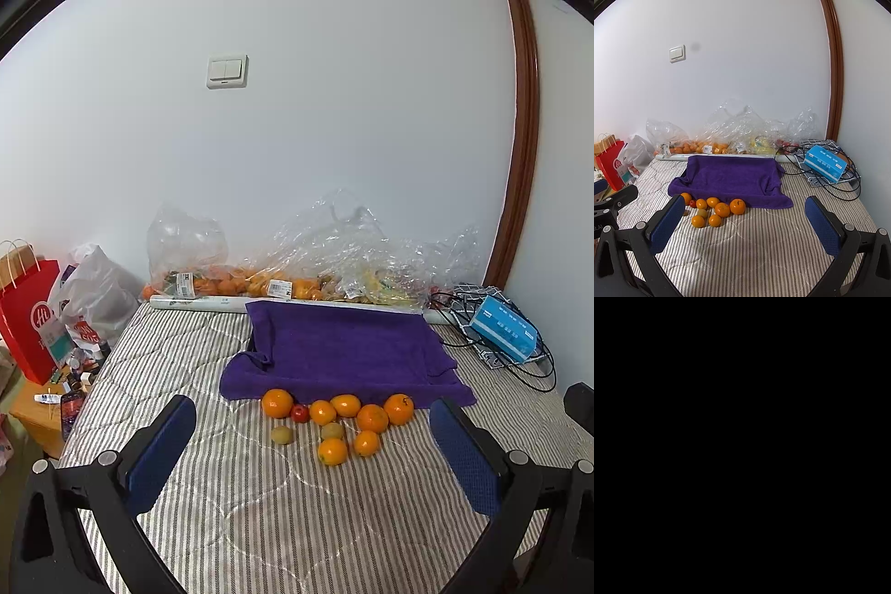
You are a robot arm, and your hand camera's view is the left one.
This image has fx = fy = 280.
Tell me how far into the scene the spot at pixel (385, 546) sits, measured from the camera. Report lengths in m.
0.192 metres
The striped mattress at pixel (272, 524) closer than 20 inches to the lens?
yes
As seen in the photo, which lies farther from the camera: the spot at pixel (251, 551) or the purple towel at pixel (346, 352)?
the purple towel at pixel (346, 352)
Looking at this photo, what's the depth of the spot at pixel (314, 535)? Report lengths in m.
0.209 metres
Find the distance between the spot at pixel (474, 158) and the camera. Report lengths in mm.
571 millimetres
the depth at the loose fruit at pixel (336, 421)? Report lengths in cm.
34.9 centimetres
